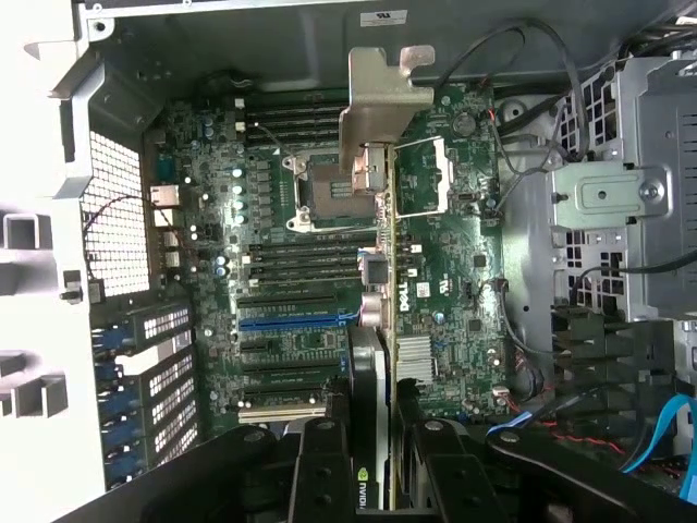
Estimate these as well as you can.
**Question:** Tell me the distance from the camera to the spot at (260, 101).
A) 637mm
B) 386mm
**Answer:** B

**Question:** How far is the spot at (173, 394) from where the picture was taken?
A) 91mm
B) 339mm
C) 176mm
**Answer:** B

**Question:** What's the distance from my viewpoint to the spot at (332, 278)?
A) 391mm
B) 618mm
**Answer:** A

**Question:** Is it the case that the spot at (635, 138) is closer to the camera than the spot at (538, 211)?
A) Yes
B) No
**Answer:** A

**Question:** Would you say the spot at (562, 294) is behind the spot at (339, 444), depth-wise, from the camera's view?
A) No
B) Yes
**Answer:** B

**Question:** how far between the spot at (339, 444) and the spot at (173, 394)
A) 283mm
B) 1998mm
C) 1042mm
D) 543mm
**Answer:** A

